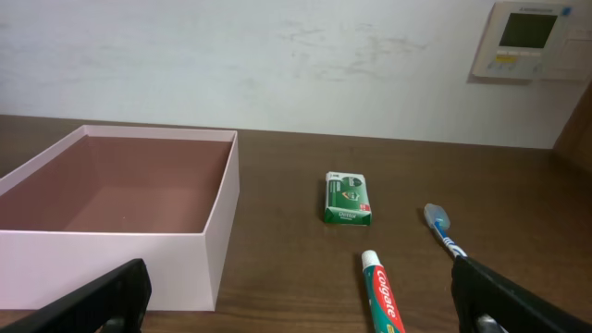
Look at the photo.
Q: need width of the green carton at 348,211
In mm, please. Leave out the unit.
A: 53
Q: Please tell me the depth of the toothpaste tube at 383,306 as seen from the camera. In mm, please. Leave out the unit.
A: 257
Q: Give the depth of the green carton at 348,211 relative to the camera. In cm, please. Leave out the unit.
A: 36.5
